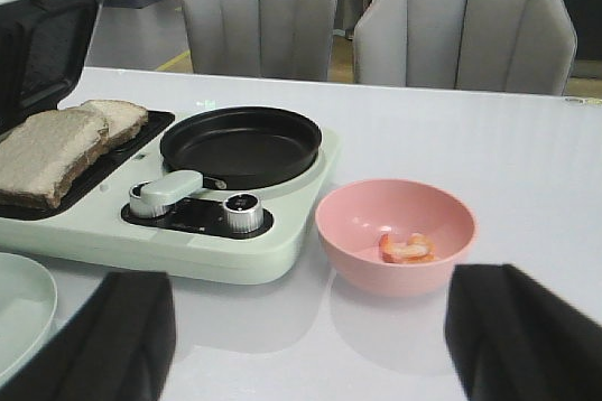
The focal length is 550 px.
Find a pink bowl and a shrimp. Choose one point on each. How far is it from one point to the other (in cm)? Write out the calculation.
Pink bowl: pixel (361, 211), depth ≈ 51.0 cm
Shrimp: pixel (418, 249), depth ≈ 47.1 cm
Difference in the image plane ≈ 5.3 cm
Depth difference = 51.0 - 47.1 = 3.9 cm
Distance = √(difference in the image plane² + depth difference²) = √(5.3² + 3.9²) = 6.6 cm
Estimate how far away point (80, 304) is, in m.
0.460
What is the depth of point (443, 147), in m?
0.714
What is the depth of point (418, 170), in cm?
65.9
